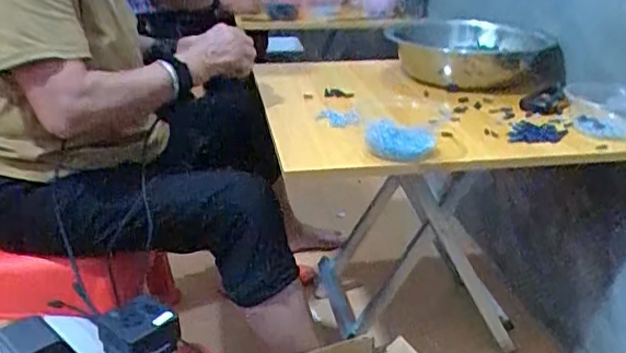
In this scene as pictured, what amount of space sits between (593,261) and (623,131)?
11.44 inches

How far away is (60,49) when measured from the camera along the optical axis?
33.05 inches

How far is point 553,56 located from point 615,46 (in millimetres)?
168

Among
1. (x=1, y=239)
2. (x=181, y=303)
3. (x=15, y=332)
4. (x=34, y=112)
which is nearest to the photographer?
(x=15, y=332)

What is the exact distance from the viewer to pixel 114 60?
1.062 meters

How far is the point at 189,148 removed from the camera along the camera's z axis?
3.260 feet

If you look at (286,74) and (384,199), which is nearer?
(286,74)

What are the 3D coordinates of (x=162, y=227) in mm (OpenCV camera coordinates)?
(-283, 97, 1158)

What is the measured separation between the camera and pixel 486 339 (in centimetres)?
126.5

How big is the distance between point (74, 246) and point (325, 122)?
0.510 m

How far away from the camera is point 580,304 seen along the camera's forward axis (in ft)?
3.978

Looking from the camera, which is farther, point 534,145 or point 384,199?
point 384,199

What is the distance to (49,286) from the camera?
0.980m

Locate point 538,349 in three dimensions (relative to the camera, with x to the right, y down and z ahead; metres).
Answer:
(0.458, 0.351, 1.246)

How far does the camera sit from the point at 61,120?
89.1 cm

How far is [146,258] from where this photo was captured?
1.258 meters

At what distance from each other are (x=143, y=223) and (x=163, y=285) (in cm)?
27.6

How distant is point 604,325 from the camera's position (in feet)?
3.840

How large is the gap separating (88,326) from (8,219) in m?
0.340

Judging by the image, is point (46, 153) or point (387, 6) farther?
point (387, 6)

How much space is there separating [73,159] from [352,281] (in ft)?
2.433

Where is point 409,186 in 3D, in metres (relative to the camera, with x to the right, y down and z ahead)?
(0.222, 0.023, 1.407)

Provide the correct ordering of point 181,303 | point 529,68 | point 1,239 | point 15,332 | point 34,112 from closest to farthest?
point 15,332 → point 34,112 → point 1,239 → point 529,68 → point 181,303
